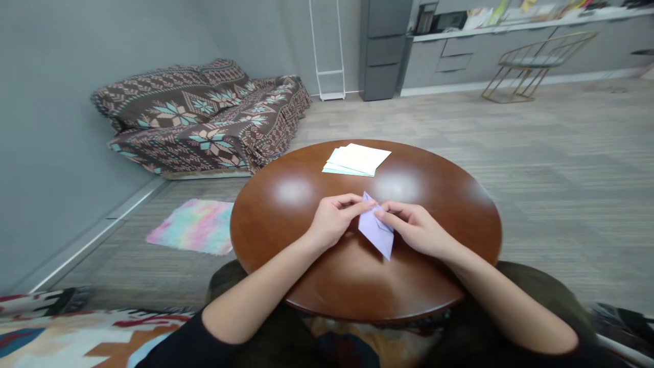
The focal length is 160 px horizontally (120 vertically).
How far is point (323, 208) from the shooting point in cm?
25.6

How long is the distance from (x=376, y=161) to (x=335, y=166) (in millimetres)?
125

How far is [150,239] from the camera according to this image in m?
1.112

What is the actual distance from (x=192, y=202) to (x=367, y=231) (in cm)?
161.1

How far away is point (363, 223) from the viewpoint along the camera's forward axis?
0.249m

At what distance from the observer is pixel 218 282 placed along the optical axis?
1.030 feet

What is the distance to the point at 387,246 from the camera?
24.3cm

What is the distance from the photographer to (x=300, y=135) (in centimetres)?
204.6

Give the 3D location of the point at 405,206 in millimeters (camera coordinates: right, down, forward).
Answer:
(109, 43, 244)

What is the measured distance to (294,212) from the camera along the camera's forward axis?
0.366 m

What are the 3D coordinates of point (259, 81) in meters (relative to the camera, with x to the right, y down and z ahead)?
(-1.305, -2.428, 2.836)

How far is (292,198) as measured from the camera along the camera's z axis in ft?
1.305

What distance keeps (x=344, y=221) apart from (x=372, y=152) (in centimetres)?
36.4

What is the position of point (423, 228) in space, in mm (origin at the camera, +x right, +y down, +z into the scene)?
(119, 76, 212)

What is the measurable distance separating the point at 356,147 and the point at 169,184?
199.5cm

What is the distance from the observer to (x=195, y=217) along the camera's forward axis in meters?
1.177

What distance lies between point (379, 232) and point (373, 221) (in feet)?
0.076
